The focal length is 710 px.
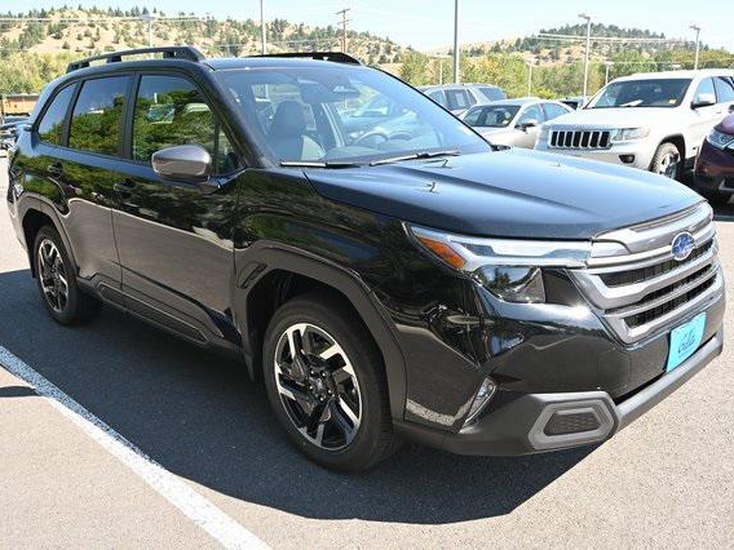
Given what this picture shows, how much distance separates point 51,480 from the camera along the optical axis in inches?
121

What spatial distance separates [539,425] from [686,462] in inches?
43.1

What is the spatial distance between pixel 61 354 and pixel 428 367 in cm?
305

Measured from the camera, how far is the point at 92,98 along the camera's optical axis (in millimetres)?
4554

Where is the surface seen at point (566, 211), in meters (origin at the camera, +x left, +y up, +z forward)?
(-0.73, 0.23, 2.62)

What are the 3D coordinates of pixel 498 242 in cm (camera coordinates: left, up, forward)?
(-45, 11, 245)

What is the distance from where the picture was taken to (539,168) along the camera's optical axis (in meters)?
3.33

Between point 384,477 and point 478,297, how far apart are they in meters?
1.08

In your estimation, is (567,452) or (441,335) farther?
(567,452)

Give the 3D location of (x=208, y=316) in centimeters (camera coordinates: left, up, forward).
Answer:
(79, -21, 353)

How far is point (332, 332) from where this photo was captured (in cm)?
284

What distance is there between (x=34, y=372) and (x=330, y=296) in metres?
2.41

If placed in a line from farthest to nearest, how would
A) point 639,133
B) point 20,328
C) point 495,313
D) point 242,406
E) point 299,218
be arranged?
point 639,133 → point 20,328 → point 242,406 → point 299,218 → point 495,313

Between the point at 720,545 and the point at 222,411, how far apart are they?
237cm

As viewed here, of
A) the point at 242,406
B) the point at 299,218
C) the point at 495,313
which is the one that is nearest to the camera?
the point at 495,313

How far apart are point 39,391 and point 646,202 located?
132 inches

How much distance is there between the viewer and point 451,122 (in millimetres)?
4221

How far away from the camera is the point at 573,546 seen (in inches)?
102

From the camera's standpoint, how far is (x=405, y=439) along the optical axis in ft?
9.22

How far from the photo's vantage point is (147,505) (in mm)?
2886

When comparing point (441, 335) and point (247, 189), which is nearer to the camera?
point (441, 335)

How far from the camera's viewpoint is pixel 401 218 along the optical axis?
2.58 metres
